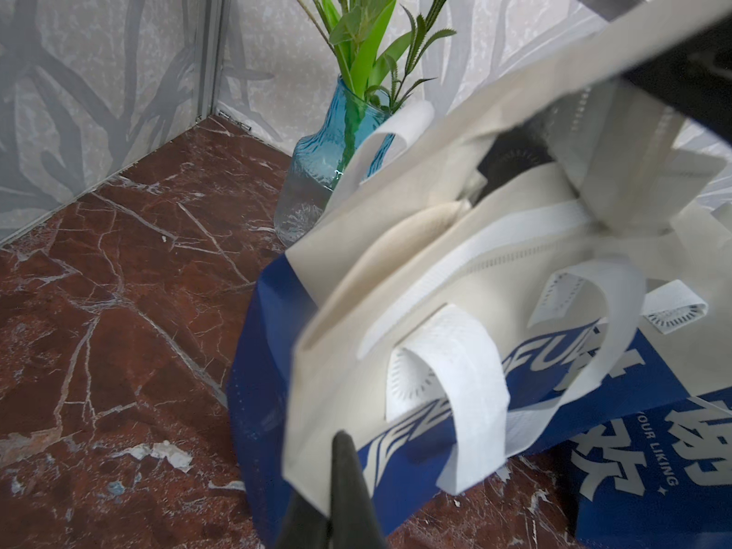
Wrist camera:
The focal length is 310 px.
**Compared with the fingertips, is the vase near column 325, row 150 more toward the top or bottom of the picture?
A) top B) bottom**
A) top

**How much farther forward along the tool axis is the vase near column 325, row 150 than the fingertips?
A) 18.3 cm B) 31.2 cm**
B) 31.2 cm

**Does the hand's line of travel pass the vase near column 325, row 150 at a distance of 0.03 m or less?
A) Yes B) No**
B) No

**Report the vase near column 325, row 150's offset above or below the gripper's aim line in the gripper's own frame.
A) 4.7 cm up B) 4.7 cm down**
A) 4.7 cm up

